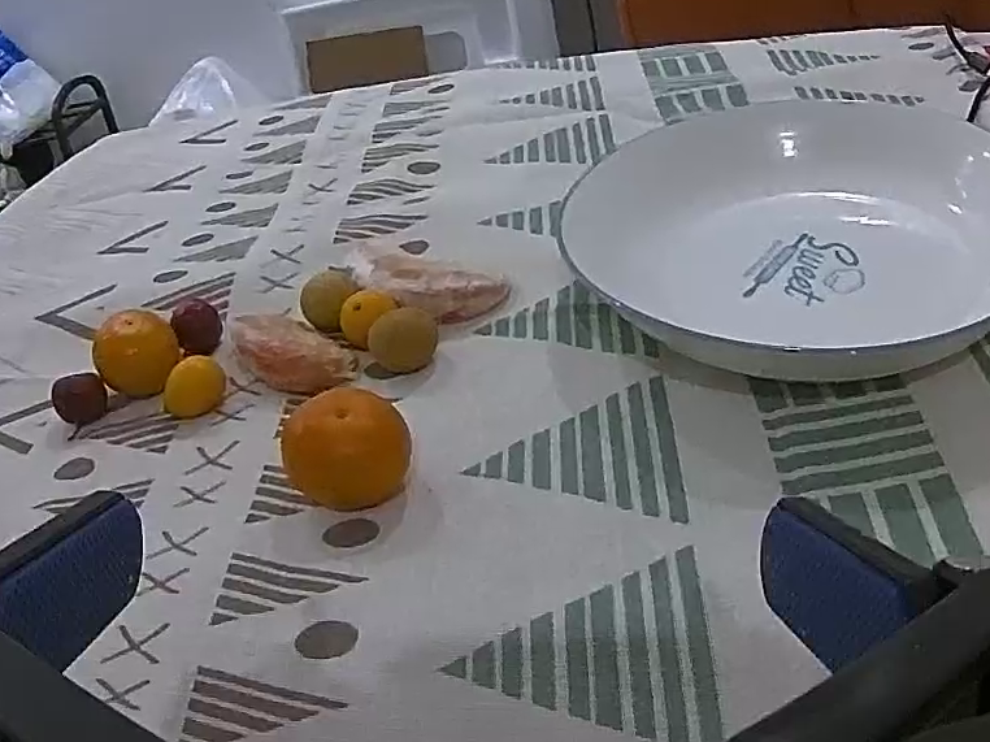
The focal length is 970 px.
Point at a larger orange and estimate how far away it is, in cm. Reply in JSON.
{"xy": [350, 441], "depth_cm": 31.3}
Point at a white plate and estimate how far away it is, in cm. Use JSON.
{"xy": [790, 241], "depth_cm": 40.8}
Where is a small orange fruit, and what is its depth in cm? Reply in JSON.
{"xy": [133, 346], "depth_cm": 40.4}
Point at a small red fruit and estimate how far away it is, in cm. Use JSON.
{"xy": [198, 329], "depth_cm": 43.1}
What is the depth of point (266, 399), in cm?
39.5
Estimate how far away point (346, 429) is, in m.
0.314
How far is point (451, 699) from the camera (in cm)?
24.6
